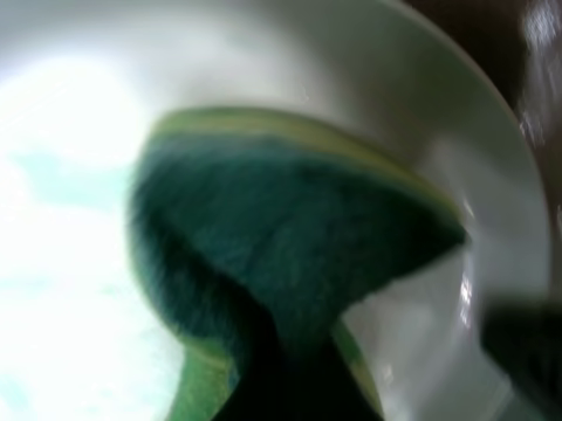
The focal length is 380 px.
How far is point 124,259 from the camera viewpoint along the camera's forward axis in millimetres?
109

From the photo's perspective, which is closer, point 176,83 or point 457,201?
point 176,83

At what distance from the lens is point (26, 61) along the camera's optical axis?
0.282 ft

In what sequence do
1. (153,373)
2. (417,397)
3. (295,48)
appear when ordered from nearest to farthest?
(295,48)
(153,373)
(417,397)

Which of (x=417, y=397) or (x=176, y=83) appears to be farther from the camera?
(x=417, y=397)

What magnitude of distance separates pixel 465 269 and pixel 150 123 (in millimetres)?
113

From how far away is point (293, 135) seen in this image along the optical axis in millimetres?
107

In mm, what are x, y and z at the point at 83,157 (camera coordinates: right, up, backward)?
(-49, 13, -97)

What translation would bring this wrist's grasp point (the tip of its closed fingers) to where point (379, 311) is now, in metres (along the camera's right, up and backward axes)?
(0.031, -0.002, -0.038)

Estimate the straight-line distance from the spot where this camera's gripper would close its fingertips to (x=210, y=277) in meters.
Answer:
0.032

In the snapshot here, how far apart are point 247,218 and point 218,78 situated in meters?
0.039

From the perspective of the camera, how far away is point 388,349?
0.139 meters

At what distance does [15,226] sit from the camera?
0.325 ft

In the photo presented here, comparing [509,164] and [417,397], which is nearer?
[509,164]

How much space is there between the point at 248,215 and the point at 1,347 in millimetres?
77

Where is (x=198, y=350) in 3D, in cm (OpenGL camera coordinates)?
(-2.5, -4.2, -11.5)

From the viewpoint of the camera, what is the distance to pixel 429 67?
4.05 inches

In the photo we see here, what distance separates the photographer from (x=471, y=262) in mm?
130

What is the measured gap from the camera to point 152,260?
0.110m

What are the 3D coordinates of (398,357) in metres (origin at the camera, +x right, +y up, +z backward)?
(0.044, -0.055, -0.141)

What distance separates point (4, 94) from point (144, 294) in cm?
6.1

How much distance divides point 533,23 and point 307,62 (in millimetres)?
61

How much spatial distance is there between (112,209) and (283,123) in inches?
2.03

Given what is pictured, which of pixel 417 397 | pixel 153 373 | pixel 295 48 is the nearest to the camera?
pixel 295 48

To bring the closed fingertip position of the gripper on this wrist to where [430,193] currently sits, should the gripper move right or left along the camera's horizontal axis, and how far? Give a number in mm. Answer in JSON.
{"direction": "right", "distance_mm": 43}

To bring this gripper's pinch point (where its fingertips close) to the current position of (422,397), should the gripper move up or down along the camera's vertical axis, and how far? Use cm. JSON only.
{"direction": "down", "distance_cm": 3.8}

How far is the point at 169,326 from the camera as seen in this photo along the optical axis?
0.115 m
